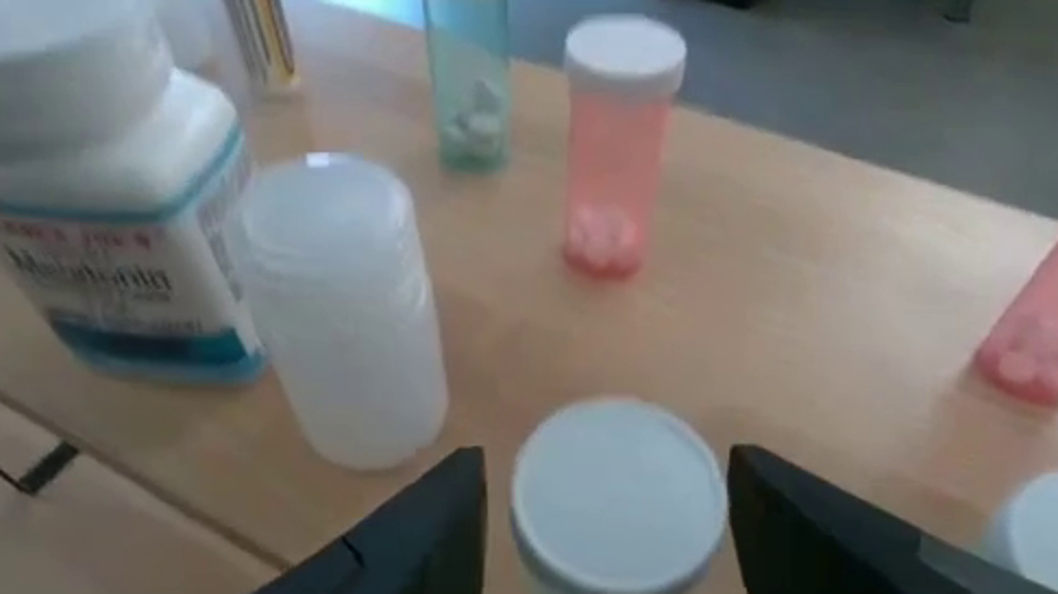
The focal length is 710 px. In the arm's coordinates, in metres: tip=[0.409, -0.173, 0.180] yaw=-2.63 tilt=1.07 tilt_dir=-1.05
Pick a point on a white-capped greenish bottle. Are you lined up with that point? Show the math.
White-capped greenish bottle: pixel (619, 549)
Spot straight below the gripper: (620, 473)
Offset right in the picture ≈ -0.002 m
Offset up in the picture ≈ -0.020 m
Picture right, in the arm's axes = (cos(yaw), sin(yaw)) = (cos(-2.63), sin(-2.63)) = (-0.872, -0.490)
Picture up, in the arm's axes = (-sin(yaw), cos(yaw)) = (0.490, -0.872)
Move = offset right × picture right + offset up × picture up = -0.002 × (-0.872, -0.490) + (-0.020) × (0.490, -0.872) = (-0.008, 0.018) m
New position = tip + move = (0.409, -0.173) + (-0.008, 0.018) = (0.401, -0.155) m
Length of the move = √((-0.008)² + 0.018²) = 0.01970 m
Lined up (within 0.02 m)? 0.01970 < 0.02, so yes
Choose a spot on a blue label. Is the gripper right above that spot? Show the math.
Blue label: pixel (70, 201)
Spot straight below the gripper: (620, 473)
Offset right in the picture ≈ -0.095 m
Offset up in the picture ≈ 0.044 m
Picture right, in the arm's axes = (cos(yaw), sin(yaw)) = (cos(-2.63), sin(-2.63)) = (-0.872, -0.490)
Picture up, in the arm's axes = (-sin(yaw), cos(yaw)) = (0.490, -0.872)
Move = offset right × picture right + offset up × picture up = -0.095 × (-0.872, -0.490) + 0.044 × (0.490, -0.872) = (0.104, 0.008) m
New position = tip + move = (0.409, -0.173) + (0.104, 0.008) = (0.513, -0.165) m
Length of the move = √(0.104² + 0.008²) = 0.104 m
Lined up (within 0.02 m)? 0.104 ≥ 0.02, so no
